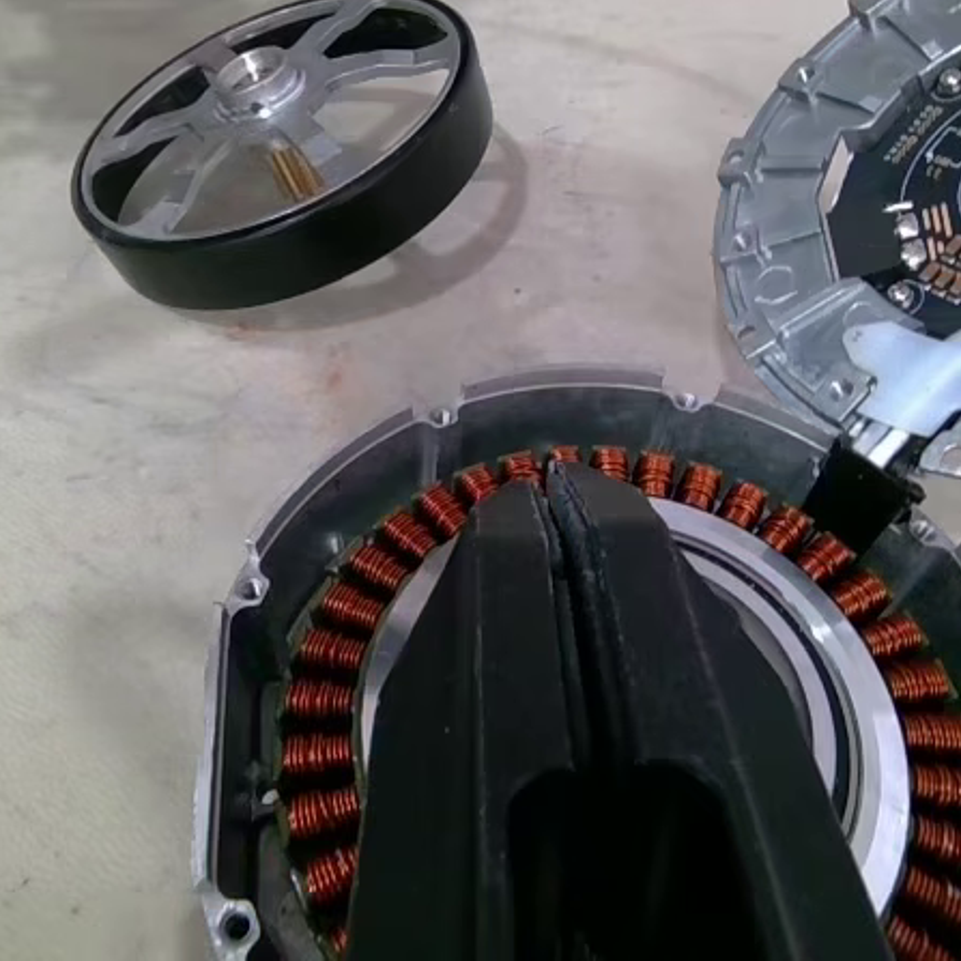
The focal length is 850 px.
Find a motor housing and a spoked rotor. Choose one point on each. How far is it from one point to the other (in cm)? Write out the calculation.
Motor housing: pixel (327, 729), depth ≈ 9.5 cm
Spoked rotor: pixel (319, 231), depth ≈ 14.3 cm
Difference in the image plane ≈ 6.9 cm
Depth difference = 14.3 - 9.5 = 4.8 cm
Distance = sqrt(difference in the image plane^2 + depth difference^2) = sqrt(6.9^2 + 4.8^2) = 8.4 cm
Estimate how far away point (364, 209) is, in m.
0.144
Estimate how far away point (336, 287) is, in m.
0.170
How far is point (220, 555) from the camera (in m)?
0.128
